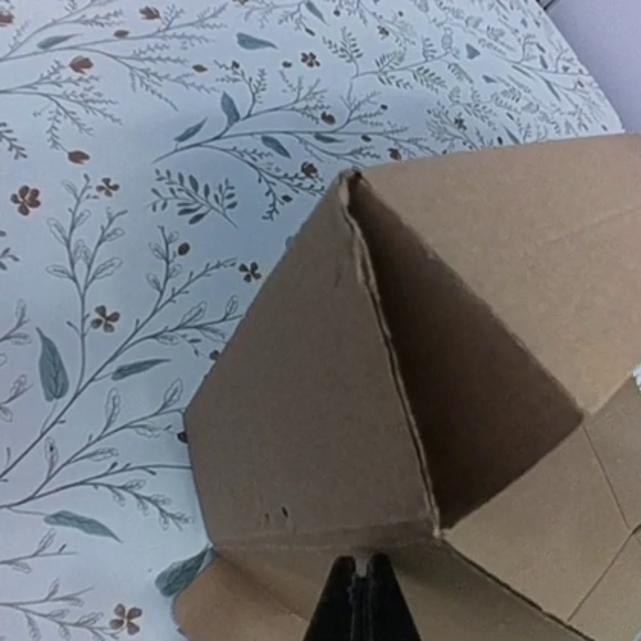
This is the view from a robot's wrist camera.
What left-right shift would put the TCP in line with the box at pixel 420,396?
Answer: Just about 1.0 centimeters to the right.
Does the hand have to go higher or lower in its camera image to point at the box at pixel 420,396?
Answer: It's up.
What advance is still needed to bring the fingertips level with the box at pixel 420,396?
Answer: Looks like 1.2 centimeters.
